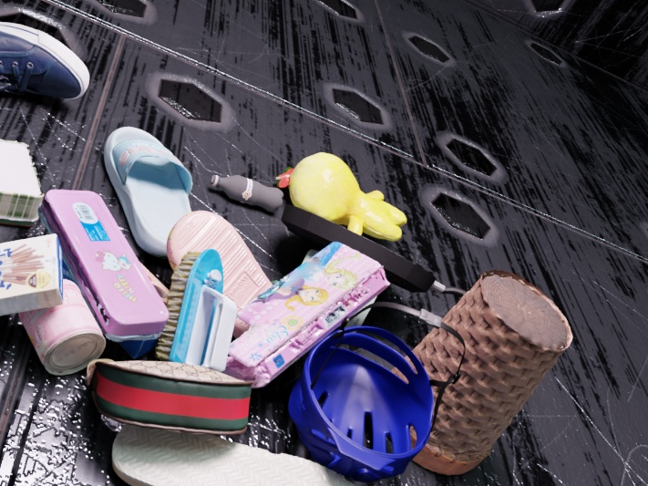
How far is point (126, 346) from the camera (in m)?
0.93
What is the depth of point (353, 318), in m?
1.07
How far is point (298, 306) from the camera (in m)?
0.91
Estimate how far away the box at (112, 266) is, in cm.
91.3
